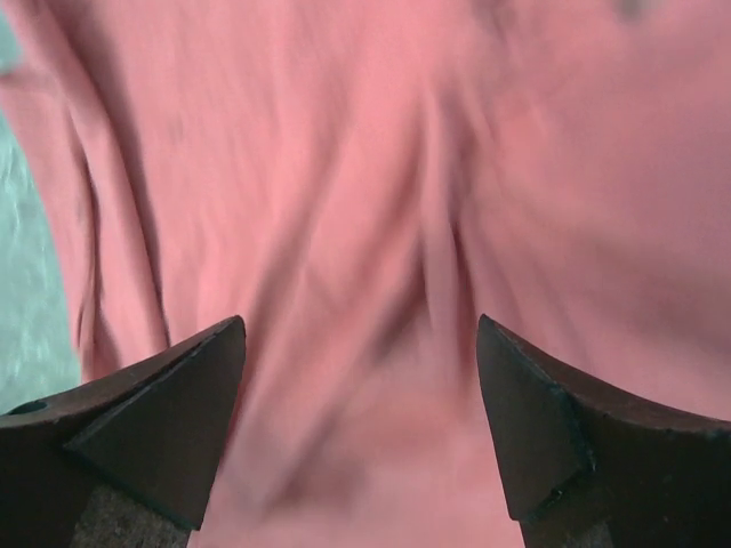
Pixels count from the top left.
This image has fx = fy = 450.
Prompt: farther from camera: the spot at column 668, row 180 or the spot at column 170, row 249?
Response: the spot at column 170, row 249

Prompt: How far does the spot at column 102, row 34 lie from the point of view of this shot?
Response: 24.4 centimeters

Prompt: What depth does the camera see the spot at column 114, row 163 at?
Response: 26.9 centimeters

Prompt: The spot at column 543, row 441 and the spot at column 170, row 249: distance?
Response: 25.1 centimeters

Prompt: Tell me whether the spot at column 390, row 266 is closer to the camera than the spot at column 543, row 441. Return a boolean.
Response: false

